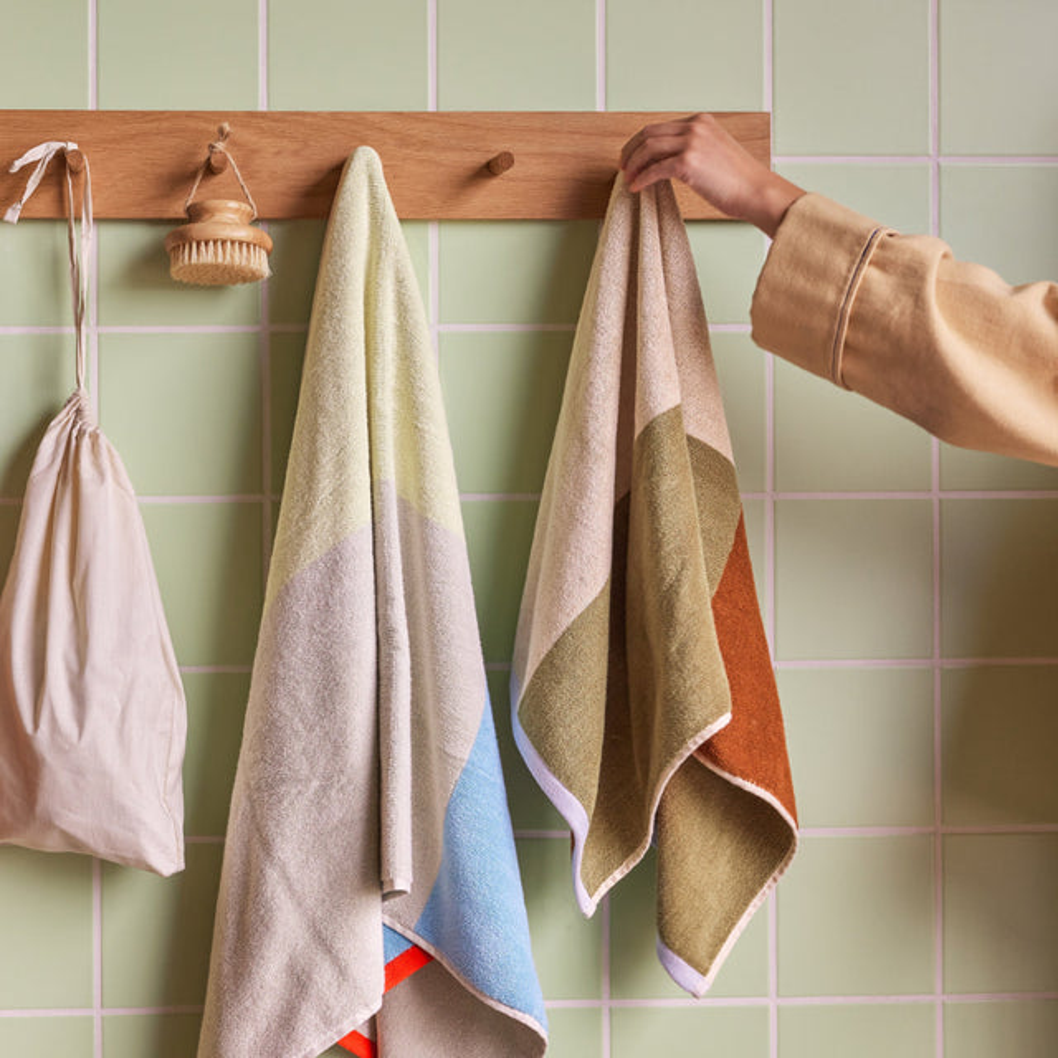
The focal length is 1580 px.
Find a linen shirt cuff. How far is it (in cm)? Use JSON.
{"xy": [812, 283], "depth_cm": 118.8}
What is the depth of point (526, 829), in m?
1.313
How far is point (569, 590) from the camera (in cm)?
122.0
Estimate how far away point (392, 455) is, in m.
1.235
